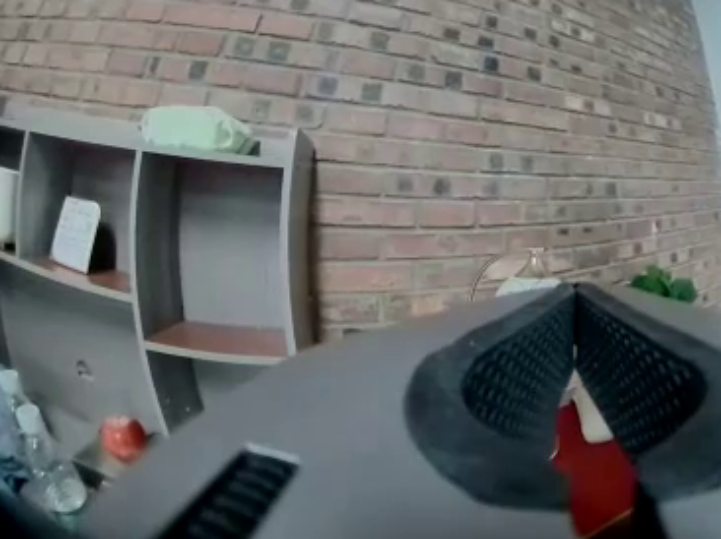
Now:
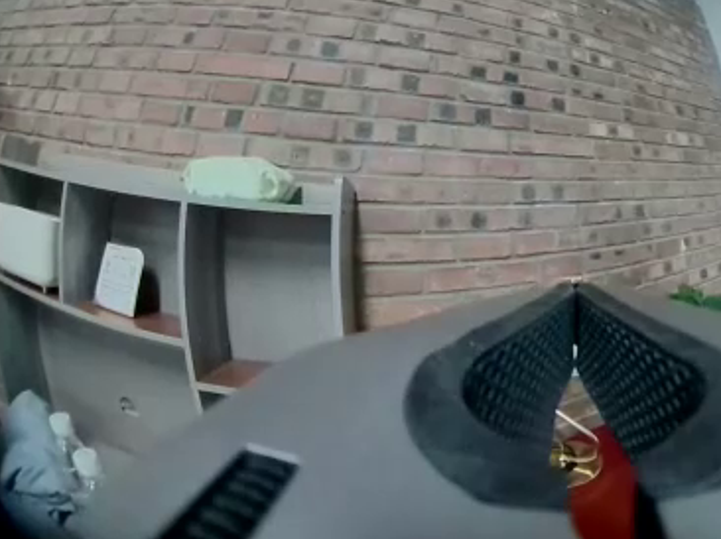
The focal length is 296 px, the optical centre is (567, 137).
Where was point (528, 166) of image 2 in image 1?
[498, 134]
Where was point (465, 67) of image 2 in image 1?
[438, 29]
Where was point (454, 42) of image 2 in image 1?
[428, 2]
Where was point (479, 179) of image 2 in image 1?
[445, 145]
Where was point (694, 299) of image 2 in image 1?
[661, 282]
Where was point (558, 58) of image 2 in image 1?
[537, 27]
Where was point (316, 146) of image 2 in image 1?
[277, 100]
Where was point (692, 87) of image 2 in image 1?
[673, 70]
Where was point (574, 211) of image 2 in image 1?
[543, 184]
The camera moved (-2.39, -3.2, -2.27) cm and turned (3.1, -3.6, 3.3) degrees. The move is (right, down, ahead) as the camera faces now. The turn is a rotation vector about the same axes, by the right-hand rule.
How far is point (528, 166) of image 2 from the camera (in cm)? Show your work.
Match in image 1: (498, 134)
Lens distortion: small
With the camera's turn undone = (498, 134) rotated by (-3.1, 3.6, -3.3) degrees = (518, 153)
Shift in y = 153 − 166 = -13 px
Pixels from centre = 153 − 137 = 16 px
Depth = (focal length × move down − pixels from centre × move ahead) ÷ shift = (296 × (-3.2) − 16 × (-2.27)) ÷ (-13) = (-947.2 − (-36.32)) ÷ (-13) = -910.88 ÷ (-13) = 70.1 cm
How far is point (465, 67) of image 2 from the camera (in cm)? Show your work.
Match in image 1: (438, 29)
Lens distortion: too large to triangulate
Estimated depth ≈ 69.7 cm
